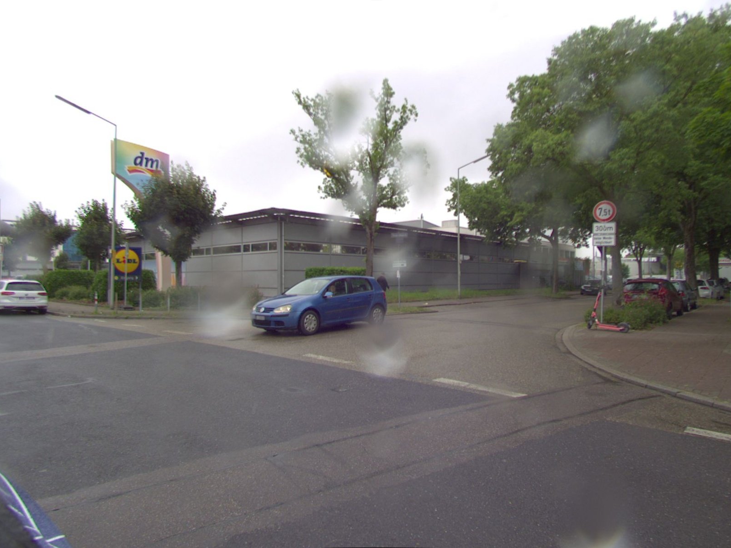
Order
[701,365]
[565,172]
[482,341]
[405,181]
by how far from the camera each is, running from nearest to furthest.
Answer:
[701,365]
[482,341]
[565,172]
[405,181]

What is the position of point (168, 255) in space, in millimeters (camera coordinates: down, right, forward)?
(-888, -9618, 22663)

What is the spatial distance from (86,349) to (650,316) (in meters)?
14.0

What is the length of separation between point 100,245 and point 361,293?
956 inches

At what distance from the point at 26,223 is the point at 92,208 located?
11.4m

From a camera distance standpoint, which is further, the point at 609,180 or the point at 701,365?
the point at 609,180

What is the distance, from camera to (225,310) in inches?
679

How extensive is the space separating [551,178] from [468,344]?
6591 mm

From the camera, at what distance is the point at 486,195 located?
30630mm

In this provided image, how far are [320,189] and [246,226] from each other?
29.3ft

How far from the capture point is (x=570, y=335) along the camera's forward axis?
11.2 m

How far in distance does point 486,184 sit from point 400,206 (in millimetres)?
11593

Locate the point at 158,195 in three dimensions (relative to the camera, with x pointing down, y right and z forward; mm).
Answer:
(-3497, -9442, 21101)

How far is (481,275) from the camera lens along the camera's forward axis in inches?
1689

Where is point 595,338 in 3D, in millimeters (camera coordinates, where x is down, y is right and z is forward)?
(1479, 5443, 10580)

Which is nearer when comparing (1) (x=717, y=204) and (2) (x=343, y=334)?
(2) (x=343, y=334)

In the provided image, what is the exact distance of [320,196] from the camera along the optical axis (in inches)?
833

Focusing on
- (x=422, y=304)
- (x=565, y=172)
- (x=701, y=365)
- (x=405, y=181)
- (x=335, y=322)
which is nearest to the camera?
(x=701, y=365)

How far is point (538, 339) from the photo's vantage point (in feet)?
35.1

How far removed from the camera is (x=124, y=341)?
10206 millimetres

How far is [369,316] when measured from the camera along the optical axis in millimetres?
12978

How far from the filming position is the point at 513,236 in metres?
38.1

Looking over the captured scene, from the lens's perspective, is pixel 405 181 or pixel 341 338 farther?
pixel 405 181
